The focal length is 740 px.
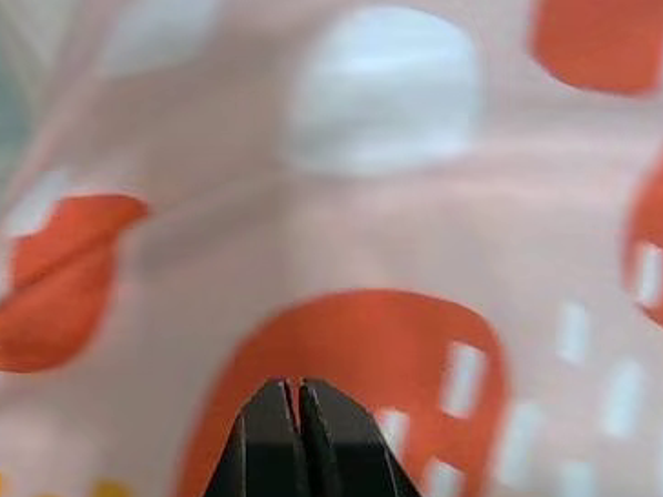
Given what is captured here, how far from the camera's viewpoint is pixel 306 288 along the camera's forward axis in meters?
0.156

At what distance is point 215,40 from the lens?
0.202 m

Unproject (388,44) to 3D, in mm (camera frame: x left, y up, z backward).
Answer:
(-13, 50, -188)

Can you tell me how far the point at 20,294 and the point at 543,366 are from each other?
12.0cm

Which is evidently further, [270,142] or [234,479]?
[270,142]

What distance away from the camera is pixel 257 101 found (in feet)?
0.612

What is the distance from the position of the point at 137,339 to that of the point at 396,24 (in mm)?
101

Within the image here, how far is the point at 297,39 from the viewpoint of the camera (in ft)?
0.634

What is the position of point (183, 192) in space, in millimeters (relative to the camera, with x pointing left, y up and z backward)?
(36, 14, -177)

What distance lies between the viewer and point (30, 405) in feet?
0.515

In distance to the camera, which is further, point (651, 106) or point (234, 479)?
point (651, 106)

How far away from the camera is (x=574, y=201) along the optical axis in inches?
6.62

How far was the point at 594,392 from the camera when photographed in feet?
0.504

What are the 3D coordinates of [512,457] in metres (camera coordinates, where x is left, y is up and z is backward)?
(-0.035, -0.041, -0.146)

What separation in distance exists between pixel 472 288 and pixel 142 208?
0.079 meters

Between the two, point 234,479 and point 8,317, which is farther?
point 8,317

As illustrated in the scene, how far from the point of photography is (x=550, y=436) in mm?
149

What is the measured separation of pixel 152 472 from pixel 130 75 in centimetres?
11.9

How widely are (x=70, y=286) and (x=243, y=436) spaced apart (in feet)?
0.321

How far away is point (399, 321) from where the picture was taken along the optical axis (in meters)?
0.152

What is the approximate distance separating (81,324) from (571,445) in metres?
0.108
